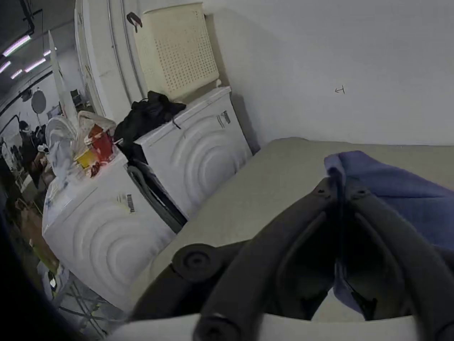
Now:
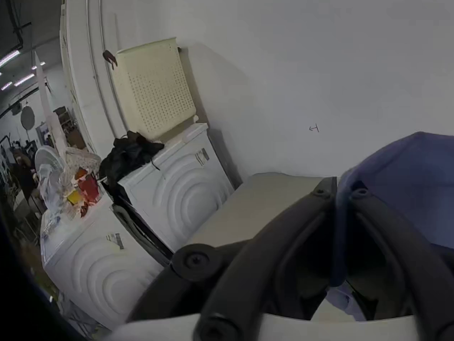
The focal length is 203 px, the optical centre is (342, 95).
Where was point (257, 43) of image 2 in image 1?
[287, 5]
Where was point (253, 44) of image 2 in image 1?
[283, 7]
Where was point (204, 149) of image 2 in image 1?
[226, 112]
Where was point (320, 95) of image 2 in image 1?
[348, 55]
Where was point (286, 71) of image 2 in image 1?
[316, 32]
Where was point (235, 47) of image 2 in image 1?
[263, 10]
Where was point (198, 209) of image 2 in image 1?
[216, 173]
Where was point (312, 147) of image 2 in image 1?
[336, 109]
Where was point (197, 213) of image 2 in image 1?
[215, 176]
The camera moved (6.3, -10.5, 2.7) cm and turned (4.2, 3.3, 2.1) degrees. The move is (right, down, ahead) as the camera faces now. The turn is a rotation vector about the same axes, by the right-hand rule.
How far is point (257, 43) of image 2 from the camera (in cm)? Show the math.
Same point in image 1: (287, 5)
Lens distortion: too large to triangulate
Depth ≈ 83.0 cm
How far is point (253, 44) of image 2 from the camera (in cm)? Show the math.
Same point in image 1: (283, 7)
Lens distortion: too large to triangulate
Depth ≈ 83.6 cm
